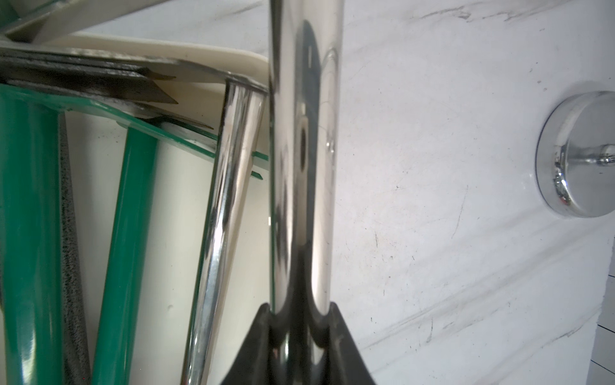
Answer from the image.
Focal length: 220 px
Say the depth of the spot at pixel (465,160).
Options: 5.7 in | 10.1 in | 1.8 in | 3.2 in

10.1 in

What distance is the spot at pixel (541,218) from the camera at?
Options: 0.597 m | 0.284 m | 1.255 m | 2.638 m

0.284 m

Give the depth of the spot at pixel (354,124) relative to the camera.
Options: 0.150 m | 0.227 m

0.227 m

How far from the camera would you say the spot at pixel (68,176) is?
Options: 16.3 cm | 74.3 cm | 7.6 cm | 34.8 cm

16.3 cm

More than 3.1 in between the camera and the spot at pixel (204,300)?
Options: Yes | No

Yes

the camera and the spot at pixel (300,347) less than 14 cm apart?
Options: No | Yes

Yes

